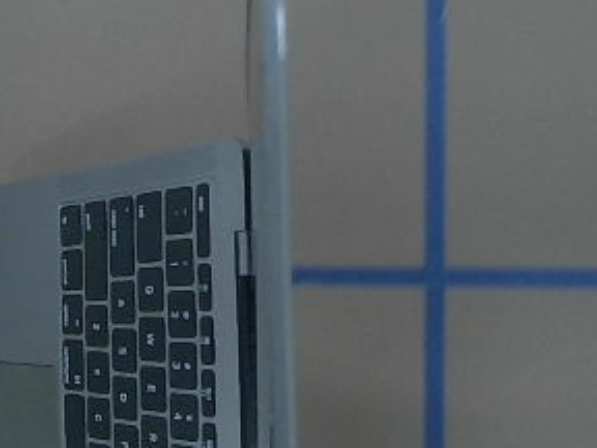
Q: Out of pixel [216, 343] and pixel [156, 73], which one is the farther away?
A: Pixel [156, 73]
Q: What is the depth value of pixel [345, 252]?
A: 50.1 cm
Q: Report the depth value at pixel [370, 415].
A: 49.4 cm
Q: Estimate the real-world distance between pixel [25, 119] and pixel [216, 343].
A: 23.2 cm
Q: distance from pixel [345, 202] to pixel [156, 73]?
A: 12.1 cm
